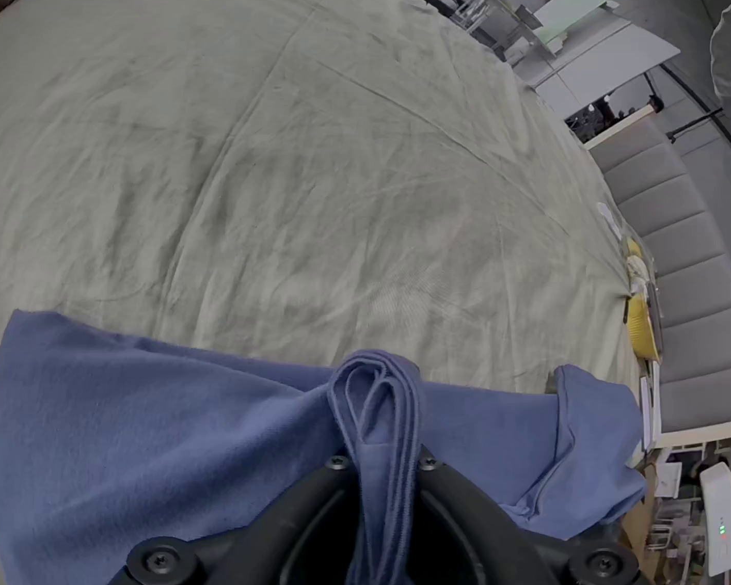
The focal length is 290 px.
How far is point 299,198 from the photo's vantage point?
0.461ft

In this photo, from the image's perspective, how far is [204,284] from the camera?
0.107 m

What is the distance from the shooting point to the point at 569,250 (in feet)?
1.078

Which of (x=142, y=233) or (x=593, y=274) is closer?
(x=142, y=233)

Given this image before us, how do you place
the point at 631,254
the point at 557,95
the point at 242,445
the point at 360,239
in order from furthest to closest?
the point at 557,95
the point at 631,254
the point at 360,239
the point at 242,445

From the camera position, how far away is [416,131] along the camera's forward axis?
0.217 m

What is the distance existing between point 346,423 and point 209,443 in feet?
0.165

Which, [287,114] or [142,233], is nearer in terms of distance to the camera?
[142,233]

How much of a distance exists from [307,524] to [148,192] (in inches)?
5.41

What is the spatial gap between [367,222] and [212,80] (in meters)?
0.134

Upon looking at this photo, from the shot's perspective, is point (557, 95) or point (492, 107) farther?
point (557, 95)

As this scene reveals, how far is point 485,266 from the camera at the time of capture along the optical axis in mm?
202

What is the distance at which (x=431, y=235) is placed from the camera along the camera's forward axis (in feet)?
0.593

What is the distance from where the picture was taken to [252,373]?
0.331 ft

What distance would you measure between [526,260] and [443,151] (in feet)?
0.401

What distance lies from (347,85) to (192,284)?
0.620 feet

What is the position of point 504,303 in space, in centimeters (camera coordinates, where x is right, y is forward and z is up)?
(10.3, 20.2, -0.7)

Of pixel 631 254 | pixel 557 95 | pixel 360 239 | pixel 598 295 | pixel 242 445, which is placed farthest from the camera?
pixel 557 95

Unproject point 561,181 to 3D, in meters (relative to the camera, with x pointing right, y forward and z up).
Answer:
(0.346, 0.428, 0.207)

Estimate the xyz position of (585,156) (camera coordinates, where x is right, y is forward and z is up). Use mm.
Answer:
(738, 756, 487)

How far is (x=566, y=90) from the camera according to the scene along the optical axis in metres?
2.020

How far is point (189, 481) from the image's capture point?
0.242ft

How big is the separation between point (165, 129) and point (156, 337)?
10.4 centimetres
